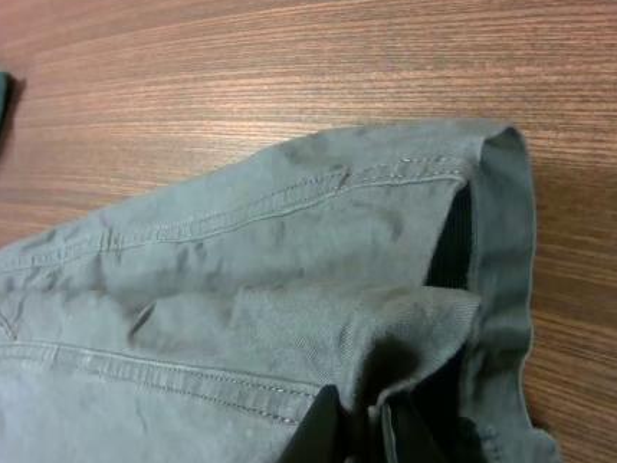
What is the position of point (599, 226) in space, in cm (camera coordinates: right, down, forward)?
(10.1, -0.2, 15.2)

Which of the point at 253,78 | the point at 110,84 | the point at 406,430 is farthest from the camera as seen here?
the point at 110,84

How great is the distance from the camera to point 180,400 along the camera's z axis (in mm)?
240

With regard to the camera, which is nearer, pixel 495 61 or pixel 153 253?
pixel 495 61

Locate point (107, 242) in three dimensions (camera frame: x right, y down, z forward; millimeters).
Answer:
(-127, 7, 312)

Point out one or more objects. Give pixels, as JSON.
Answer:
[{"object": "grey fabric", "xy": [193, 325]}]

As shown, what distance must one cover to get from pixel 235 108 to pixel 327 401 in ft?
0.730

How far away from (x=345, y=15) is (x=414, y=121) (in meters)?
0.080

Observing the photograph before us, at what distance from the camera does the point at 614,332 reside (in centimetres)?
14.3

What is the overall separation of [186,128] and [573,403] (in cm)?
25.3

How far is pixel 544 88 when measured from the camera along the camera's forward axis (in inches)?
6.81

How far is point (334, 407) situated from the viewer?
78mm

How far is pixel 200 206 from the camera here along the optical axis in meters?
0.269

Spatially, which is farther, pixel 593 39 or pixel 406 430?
pixel 593 39

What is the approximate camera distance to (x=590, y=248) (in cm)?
15.2

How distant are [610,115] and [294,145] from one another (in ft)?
0.456

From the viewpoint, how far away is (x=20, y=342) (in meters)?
0.336

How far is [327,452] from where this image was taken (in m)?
0.064
